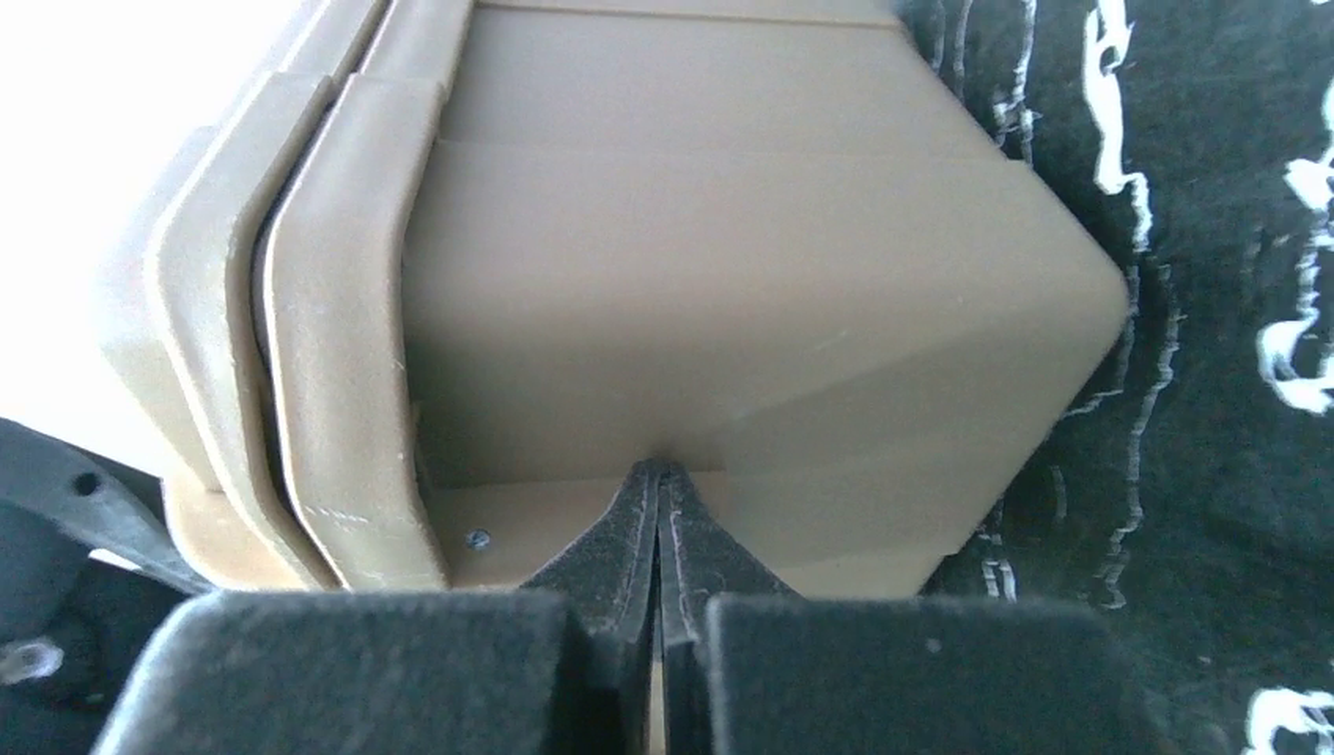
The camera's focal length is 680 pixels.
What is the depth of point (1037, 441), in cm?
16.3
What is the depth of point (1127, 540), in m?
0.162
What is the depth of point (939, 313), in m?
0.128
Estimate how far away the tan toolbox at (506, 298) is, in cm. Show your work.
Physical span ~ 18.1 cm
Edge pixels: (115, 298), (1123, 298)
Span in pixels = 1123 - 115 = 1008 px
Depth = focal length * physical span / span in pixels = 680 * 18.1 / 1008 = 12.2 cm
